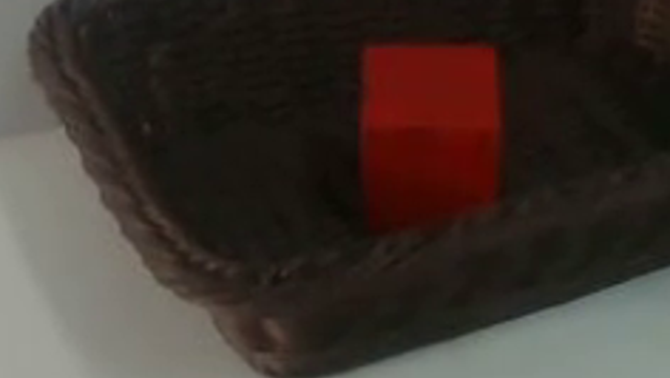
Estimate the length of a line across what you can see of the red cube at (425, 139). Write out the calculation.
Real span ≈ 4.9 cm
Opposite edges: (361, 139), (501, 139)
Span in the image = 501 - 361 = 140 px
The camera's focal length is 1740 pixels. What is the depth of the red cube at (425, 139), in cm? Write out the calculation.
Depth = focal length · real span / span in the image = 1740 · 4.9 / 140 = 60.9 cm
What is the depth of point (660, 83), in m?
0.724
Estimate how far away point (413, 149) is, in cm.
61.2
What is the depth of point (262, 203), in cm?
65.7
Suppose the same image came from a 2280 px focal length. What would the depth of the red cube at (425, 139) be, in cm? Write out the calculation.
Depth = focal length · real span / span in the image = 2280 · 4.9 / 140 = 79.8 cm
